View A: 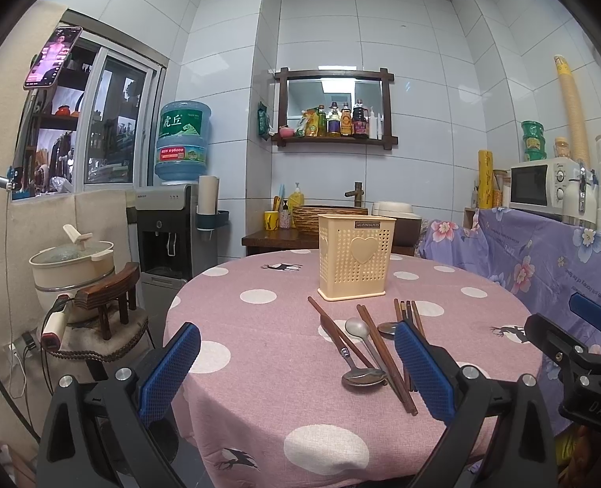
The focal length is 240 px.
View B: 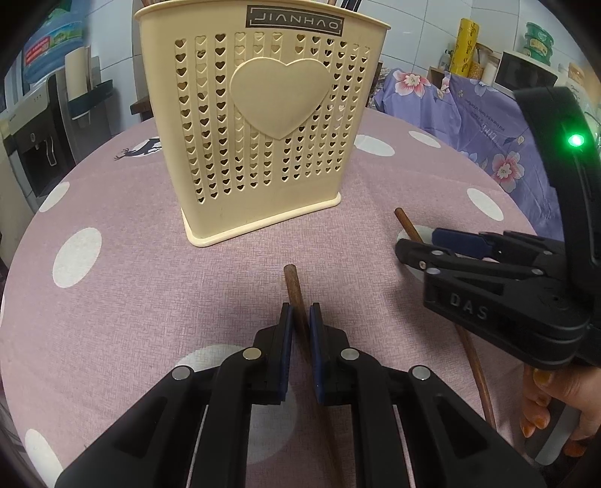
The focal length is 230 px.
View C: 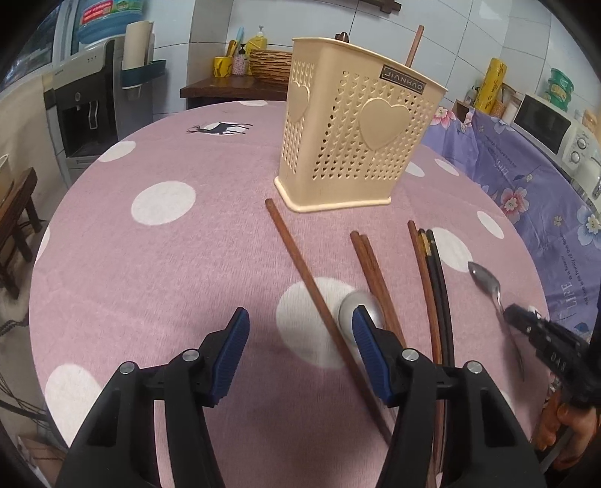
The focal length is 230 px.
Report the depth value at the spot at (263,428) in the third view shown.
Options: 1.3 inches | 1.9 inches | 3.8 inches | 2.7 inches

3.8 inches

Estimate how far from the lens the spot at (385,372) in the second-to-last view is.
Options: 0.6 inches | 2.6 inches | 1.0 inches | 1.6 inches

2.6 inches

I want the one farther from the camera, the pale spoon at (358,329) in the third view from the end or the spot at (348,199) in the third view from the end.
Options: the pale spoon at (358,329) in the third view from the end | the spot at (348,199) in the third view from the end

the spot at (348,199) in the third view from the end

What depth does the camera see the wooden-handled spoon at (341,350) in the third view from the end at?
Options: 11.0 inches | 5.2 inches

11.0 inches

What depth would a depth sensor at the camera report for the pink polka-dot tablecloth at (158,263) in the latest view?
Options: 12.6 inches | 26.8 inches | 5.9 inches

5.9 inches

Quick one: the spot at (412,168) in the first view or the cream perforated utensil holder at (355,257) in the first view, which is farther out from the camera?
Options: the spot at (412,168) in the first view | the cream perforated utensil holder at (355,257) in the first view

the spot at (412,168) in the first view

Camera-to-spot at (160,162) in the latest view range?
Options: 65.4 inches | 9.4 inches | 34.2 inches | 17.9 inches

9.4 inches

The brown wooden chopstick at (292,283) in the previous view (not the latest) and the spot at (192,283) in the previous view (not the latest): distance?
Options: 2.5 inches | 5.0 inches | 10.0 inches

2.5 inches

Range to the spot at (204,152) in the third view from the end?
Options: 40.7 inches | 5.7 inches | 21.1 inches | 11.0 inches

40.7 inches

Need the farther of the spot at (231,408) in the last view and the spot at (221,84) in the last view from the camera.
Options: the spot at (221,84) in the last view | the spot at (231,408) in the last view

the spot at (221,84) in the last view

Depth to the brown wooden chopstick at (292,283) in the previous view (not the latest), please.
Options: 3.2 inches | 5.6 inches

5.6 inches

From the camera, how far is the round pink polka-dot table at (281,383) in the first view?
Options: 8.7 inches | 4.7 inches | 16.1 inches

8.7 inches

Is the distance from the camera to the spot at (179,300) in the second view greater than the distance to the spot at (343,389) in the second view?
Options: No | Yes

Yes

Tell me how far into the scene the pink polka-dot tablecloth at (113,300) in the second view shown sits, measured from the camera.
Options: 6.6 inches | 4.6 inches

4.6 inches

